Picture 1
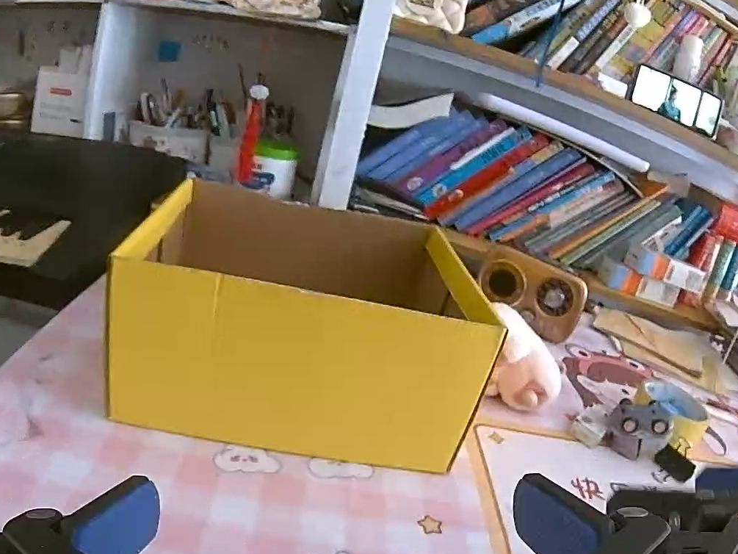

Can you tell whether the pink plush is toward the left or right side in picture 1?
Right.
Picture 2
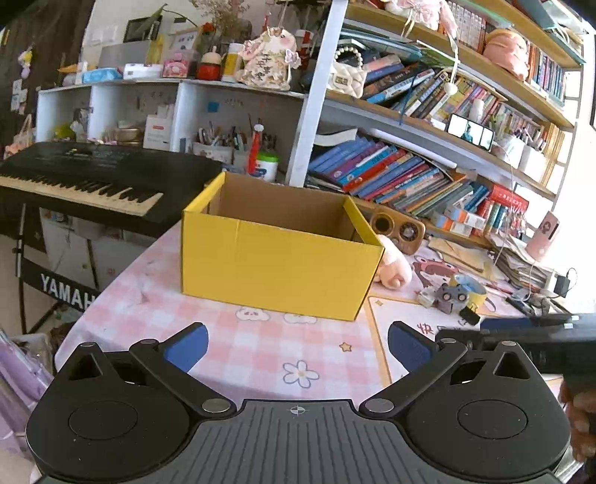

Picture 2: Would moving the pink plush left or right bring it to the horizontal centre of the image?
Left.
